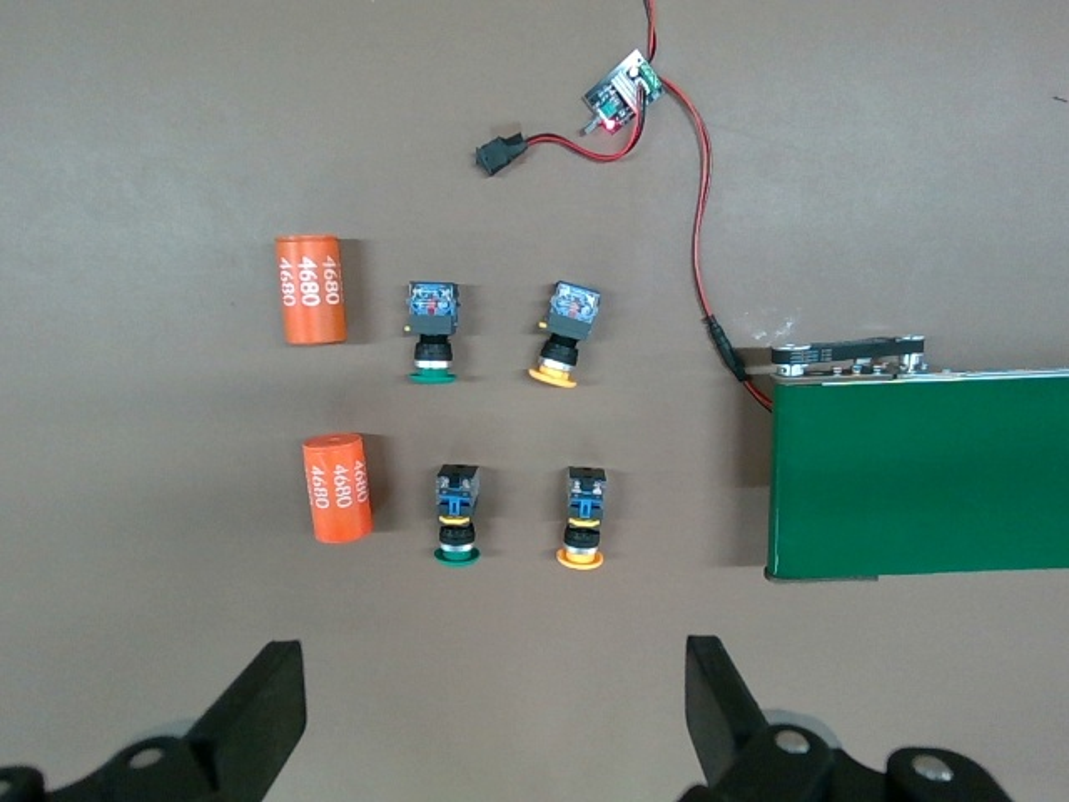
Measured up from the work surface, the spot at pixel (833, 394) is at 2.7 inches.
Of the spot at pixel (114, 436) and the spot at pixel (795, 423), the spot at pixel (795, 423) is higher.
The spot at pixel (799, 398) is 2.7 inches above the work surface.
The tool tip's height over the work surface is 14.7 inches.
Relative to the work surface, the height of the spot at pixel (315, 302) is 1.5 inches.
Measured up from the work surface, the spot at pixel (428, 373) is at 1.0 inches.
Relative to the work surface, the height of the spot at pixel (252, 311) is 0.0 inches.
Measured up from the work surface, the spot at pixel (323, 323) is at 1.4 inches.
